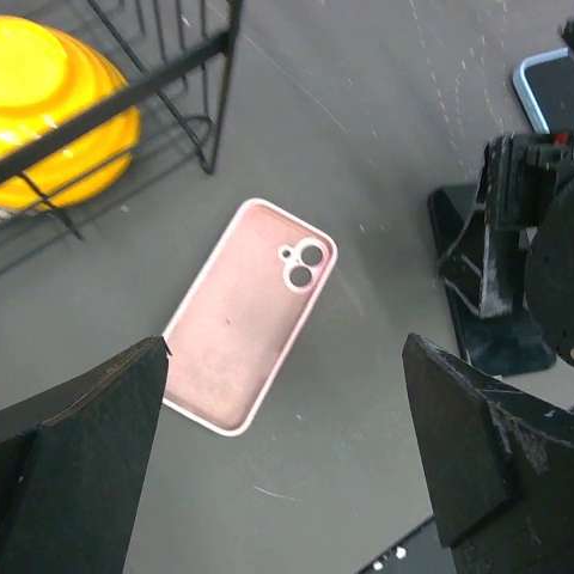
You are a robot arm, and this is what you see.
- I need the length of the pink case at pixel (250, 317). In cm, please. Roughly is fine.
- Approximately 15 cm
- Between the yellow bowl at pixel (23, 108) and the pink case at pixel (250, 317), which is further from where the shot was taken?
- The pink case
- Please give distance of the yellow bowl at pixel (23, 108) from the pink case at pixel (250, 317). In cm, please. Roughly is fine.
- Approximately 18 cm
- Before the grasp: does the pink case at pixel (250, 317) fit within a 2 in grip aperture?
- No
